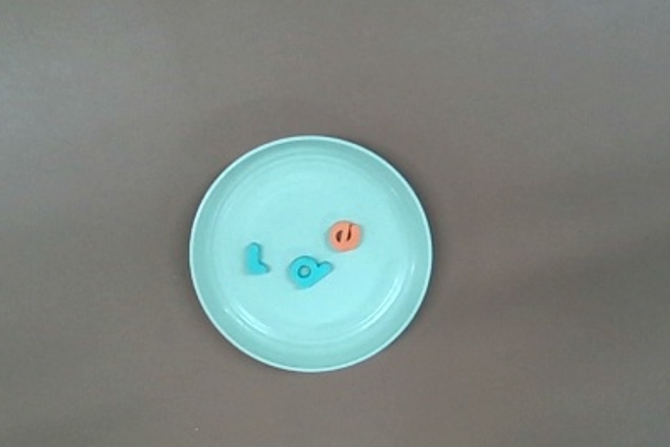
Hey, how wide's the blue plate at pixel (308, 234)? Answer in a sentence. From the image, the width of the blue plate at pixel (308, 234) is estimated at 20 cm.
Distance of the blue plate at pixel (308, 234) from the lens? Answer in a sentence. Measured from the camera, the blue plate at pixel (308, 234) is 56 cm away.
